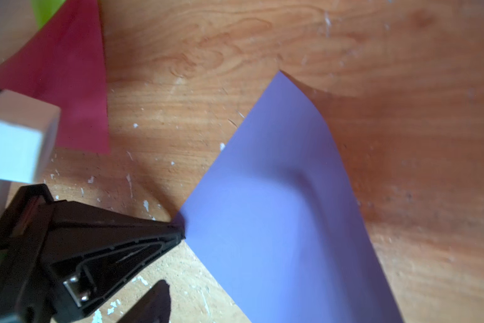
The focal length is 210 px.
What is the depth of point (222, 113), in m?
0.153
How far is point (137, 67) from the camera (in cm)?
17.3
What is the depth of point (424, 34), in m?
0.108
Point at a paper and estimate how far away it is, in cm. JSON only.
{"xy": [275, 230], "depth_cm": 14.9}
